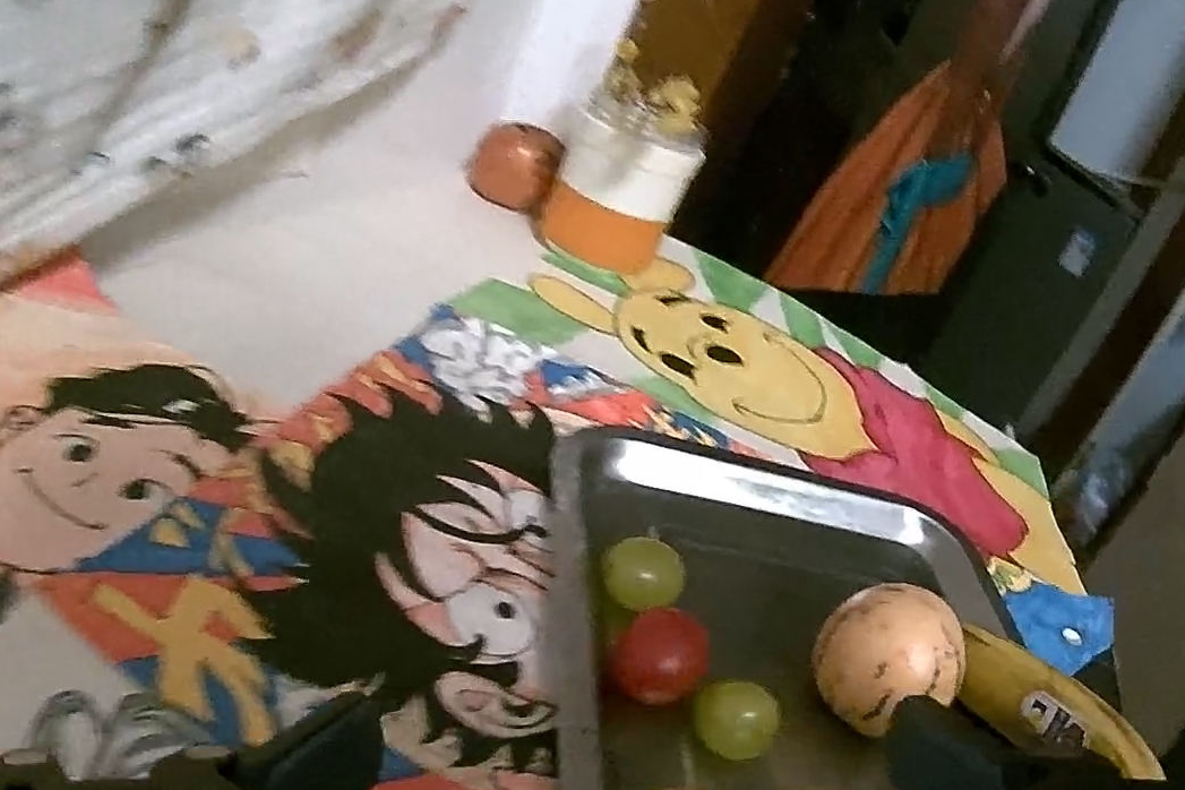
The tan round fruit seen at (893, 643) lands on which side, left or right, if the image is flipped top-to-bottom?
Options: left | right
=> right
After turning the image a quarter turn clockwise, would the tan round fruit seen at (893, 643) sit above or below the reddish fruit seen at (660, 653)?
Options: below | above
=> below
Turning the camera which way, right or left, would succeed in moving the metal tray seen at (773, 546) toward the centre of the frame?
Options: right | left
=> right
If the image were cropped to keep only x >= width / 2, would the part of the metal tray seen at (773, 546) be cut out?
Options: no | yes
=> no
